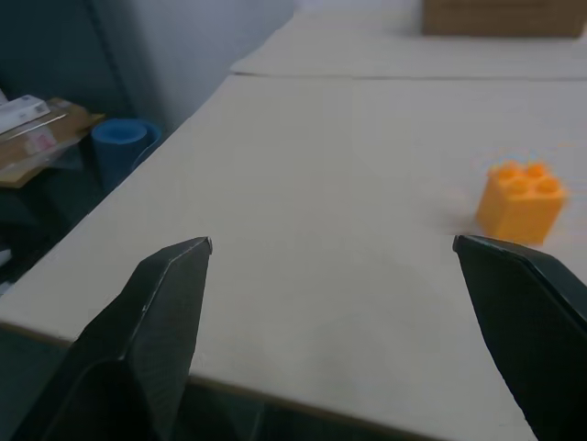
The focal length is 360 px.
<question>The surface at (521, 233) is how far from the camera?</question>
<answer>20.9 centimeters from the camera.</answer>
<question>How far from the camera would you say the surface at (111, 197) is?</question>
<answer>The depth is 28.7 centimeters.</answer>
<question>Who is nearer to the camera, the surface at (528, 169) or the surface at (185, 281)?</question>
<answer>The surface at (185, 281) is nearer.</answer>
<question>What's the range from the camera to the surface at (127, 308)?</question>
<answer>Maybe 6.3 centimeters.</answer>
